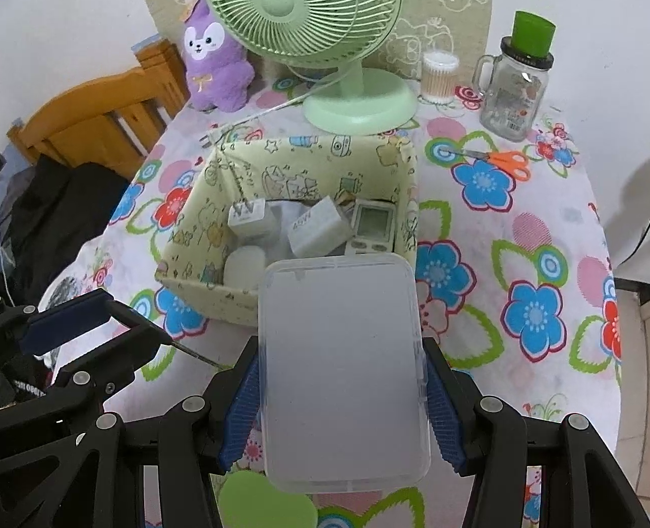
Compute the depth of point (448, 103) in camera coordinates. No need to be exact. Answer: 41 cm.
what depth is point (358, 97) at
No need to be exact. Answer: 40 cm.
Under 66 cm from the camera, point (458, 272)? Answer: Yes.
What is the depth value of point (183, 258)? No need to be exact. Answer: 25 cm.
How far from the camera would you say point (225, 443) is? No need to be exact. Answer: 7 cm.
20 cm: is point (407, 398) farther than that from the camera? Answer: No.
